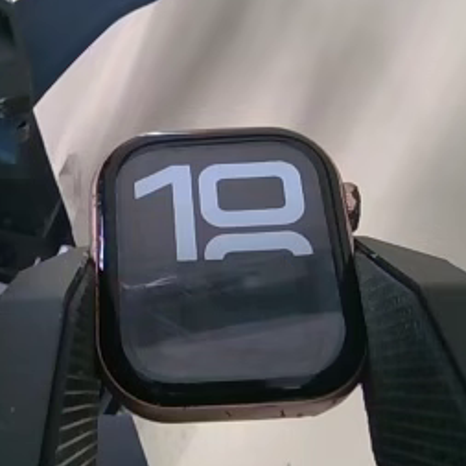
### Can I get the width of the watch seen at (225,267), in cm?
3.3 centimeters

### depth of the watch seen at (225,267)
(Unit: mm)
94 millimeters

